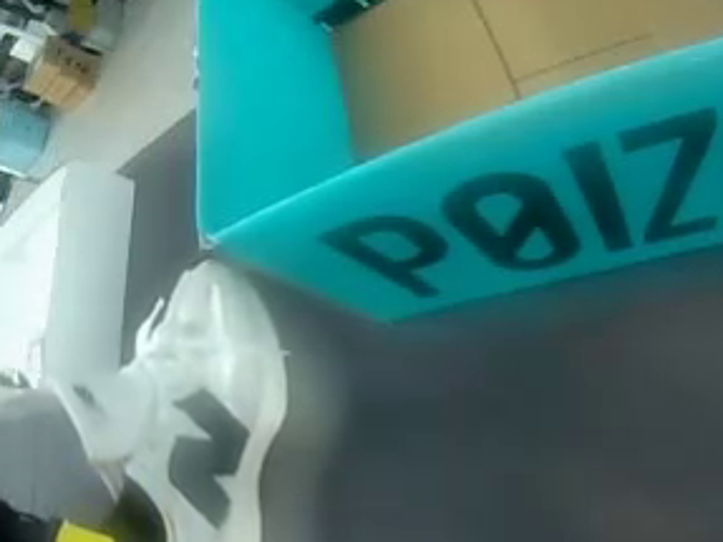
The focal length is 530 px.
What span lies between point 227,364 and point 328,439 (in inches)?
3.60

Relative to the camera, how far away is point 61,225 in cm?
52.9

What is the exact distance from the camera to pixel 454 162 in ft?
0.640

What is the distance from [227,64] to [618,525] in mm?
346

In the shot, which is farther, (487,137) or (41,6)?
(41,6)

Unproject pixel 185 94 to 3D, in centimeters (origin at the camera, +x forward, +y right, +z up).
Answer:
(219.1, -71.4, 80.7)

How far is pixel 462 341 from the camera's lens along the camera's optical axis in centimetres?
32.9

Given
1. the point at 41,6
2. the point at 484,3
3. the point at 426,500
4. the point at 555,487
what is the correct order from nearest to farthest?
the point at 555,487 < the point at 426,500 < the point at 484,3 < the point at 41,6

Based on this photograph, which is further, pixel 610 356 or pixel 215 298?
pixel 215 298

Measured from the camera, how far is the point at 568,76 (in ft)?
1.054

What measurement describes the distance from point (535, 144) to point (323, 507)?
28.0 centimetres

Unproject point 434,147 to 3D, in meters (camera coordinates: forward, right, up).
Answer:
(0.186, 0.028, 0.044)

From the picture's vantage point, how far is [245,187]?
0.947 ft

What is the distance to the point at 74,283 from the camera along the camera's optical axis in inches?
20.59

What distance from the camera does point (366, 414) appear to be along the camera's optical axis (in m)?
0.352

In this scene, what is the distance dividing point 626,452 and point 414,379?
14.5 cm

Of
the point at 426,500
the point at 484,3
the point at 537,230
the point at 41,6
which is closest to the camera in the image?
the point at 537,230

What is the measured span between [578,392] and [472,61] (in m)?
0.232

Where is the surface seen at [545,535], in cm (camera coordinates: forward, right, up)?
(26.0, 11.3, -13.4)

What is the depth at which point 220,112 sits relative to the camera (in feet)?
0.963

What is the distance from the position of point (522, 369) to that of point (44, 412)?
2.128ft

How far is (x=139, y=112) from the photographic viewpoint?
243.5 centimetres

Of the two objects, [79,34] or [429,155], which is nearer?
[429,155]
